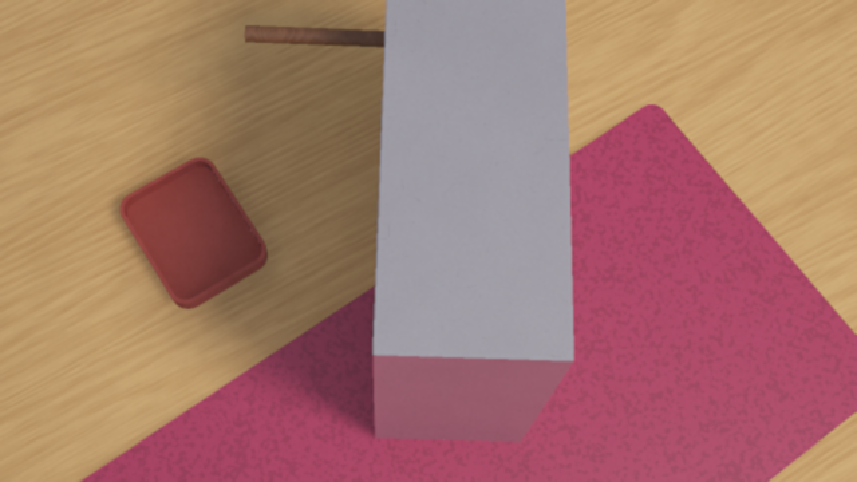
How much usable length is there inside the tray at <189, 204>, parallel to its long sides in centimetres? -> 6.8
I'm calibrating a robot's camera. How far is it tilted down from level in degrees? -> 70
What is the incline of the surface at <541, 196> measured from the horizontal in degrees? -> 0
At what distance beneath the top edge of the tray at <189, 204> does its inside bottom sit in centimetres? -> 0.8
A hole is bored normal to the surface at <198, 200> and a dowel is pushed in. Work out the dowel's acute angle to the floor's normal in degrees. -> 0
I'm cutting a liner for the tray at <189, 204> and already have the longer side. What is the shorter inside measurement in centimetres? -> 5.3
